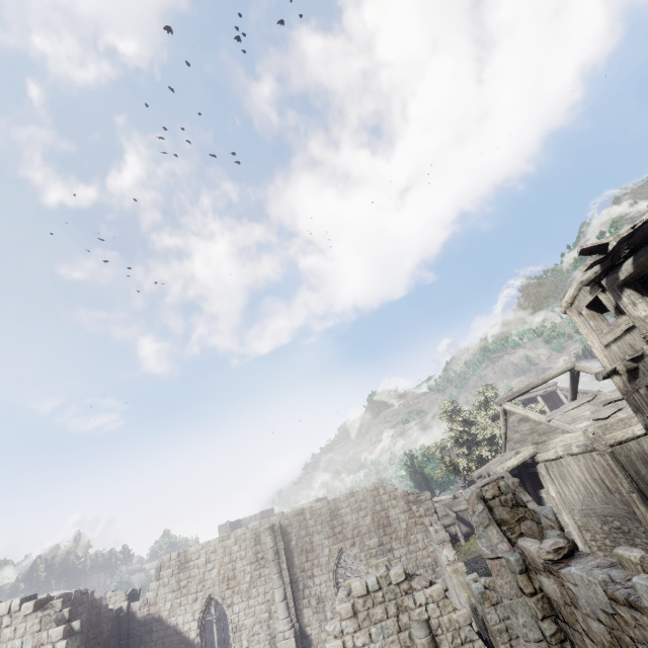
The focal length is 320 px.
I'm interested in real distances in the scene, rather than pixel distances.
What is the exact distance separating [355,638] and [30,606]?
39.5 ft

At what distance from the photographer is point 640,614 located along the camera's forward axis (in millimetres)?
3922

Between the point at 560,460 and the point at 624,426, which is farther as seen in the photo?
the point at 560,460

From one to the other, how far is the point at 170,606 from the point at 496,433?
27.3m

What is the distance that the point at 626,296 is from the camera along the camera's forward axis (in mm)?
9312

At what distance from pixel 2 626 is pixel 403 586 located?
14.8m

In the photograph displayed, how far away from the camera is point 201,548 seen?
67.7 ft

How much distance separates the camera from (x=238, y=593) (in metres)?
19.4

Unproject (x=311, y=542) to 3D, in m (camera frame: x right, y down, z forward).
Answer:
(-0.79, 13.58, 20.17)

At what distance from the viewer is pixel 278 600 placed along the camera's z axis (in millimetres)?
18609

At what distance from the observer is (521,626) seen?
21.0 feet

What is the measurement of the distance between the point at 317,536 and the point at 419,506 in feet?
21.7

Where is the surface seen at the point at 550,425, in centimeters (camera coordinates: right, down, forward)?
(1070, 481, 1532)

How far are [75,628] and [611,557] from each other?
21652 millimetres

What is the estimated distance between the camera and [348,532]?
66.1 ft

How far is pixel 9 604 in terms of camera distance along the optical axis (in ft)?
40.1

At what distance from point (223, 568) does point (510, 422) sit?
767 inches

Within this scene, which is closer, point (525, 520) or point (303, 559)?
point (525, 520)

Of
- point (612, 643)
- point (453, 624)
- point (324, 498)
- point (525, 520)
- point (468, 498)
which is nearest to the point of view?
point (612, 643)

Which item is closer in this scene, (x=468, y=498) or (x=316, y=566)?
(x=468, y=498)

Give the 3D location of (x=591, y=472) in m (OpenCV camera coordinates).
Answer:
(11.20, 6.20, 13.55)

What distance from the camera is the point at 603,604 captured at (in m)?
4.48

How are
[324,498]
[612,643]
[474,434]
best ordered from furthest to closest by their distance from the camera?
[324,498] > [474,434] > [612,643]
